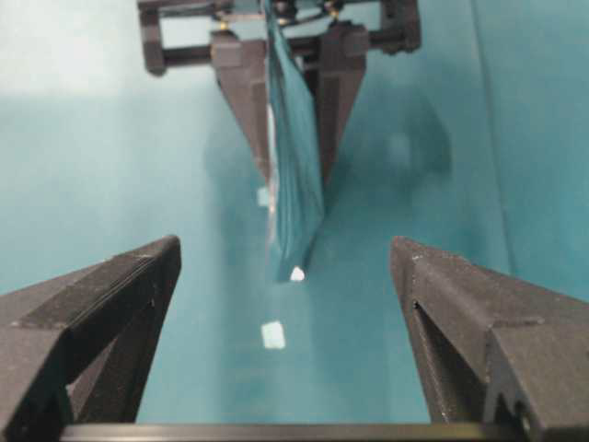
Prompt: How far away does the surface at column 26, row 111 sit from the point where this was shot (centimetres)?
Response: It's roughly 40.6 centimetres from the lens.

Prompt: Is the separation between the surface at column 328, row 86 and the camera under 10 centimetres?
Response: nope

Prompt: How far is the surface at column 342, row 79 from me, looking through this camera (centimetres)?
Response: The camera is 32.9 centimetres from the surface at column 342, row 79.

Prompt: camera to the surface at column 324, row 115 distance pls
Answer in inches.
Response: About 13.2 inches from the camera.

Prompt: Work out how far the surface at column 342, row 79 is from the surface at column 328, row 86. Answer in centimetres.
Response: I get 0.9 centimetres.

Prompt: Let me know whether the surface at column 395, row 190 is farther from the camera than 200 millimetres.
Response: yep

